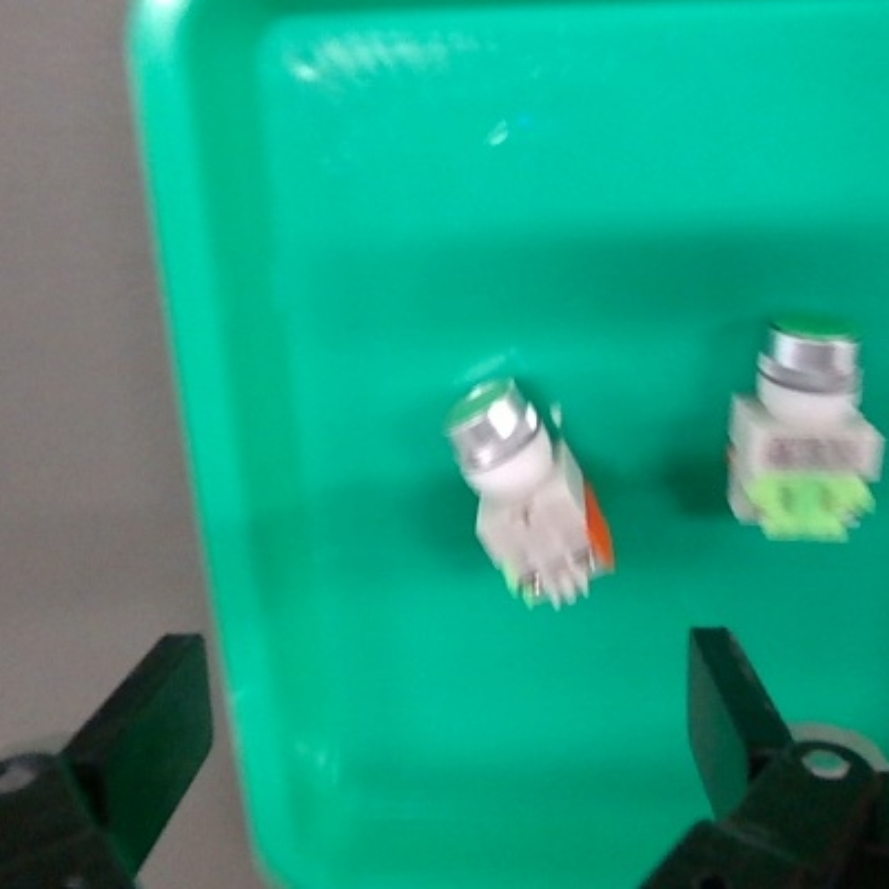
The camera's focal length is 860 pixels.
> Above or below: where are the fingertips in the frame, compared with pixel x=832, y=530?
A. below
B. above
A
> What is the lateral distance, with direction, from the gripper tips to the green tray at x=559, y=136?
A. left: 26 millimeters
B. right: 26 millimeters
B
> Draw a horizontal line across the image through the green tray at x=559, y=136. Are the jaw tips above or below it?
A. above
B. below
B
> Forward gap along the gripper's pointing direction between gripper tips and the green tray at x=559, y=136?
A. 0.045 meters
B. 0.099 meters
B
